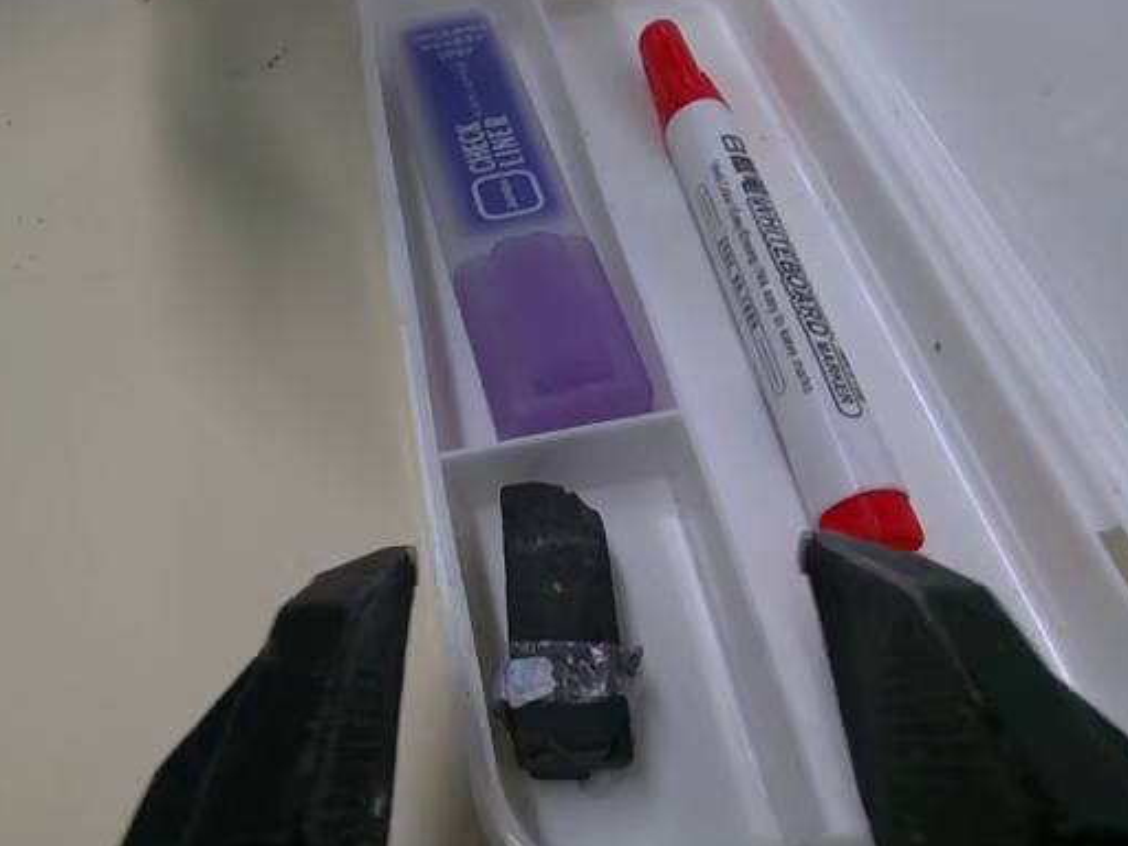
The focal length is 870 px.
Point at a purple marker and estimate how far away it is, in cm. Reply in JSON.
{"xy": [547, 331], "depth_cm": 14.6}
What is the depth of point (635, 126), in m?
0.184
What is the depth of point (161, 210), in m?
0.182
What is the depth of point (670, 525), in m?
0.138
